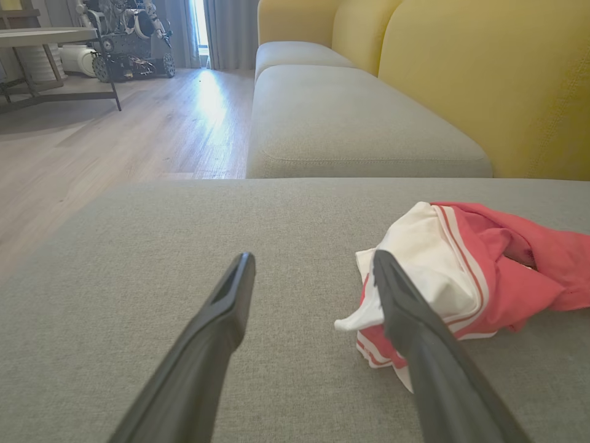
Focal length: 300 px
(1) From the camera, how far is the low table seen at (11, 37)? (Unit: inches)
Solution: Approximately 59.2 inches.
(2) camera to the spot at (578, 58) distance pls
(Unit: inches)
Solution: Its depth is about 20.6 inches.
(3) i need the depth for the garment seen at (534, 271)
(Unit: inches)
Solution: Estimated at 8.0 inches.
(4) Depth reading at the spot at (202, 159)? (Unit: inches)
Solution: Approximately 57.0 inches.
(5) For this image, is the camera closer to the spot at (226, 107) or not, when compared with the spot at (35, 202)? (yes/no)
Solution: No.
